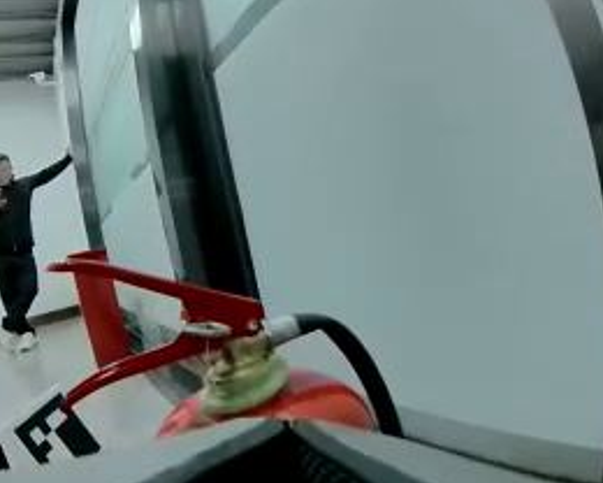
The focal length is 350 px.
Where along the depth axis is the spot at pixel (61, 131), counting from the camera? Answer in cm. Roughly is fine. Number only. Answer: 359
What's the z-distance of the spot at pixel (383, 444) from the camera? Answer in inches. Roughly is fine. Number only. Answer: 4
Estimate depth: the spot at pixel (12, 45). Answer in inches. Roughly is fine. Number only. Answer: 119
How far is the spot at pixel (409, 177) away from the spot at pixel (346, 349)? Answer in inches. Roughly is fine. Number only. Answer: 9
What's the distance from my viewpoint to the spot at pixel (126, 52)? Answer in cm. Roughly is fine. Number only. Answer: 116
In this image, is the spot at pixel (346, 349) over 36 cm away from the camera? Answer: No
